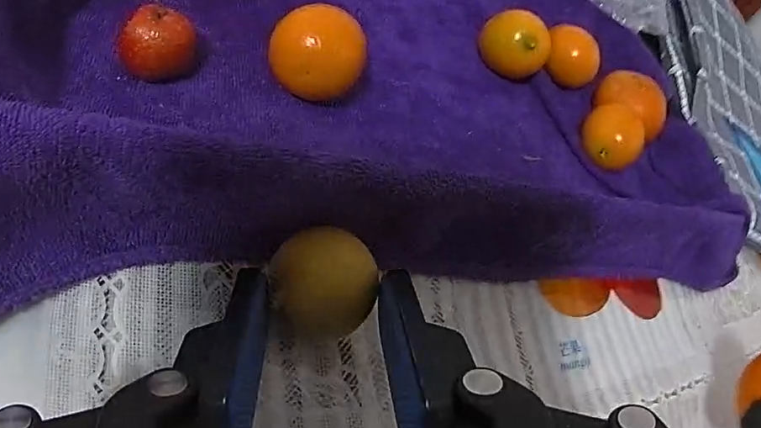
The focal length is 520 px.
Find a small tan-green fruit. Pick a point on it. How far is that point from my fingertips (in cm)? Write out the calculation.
Where the fingertips would meet: at (320, 288), depth ≈ 13.1 cm
Small tan-green fruit: at (322, 281), depth ≈ 11.3 cm
Ahead = object depth - fingertip depth = 11.3 - 13.1 = -1.8 cm
Right of the fingertips ≈ 0.1 cm
Down from the fingertips ≈ -0.6 cm
Straight-line distance = sqrt(ahead^2 + right^2 + down^2) = sqrt((-1.8)^2 + 0.1^2 + (-0.6)^2) = 1.9 cm
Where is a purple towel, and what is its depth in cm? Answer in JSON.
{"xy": [180, 159], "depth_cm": 10.5}
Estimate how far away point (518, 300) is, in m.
0.162
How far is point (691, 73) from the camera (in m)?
0.319
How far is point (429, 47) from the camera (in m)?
0.225
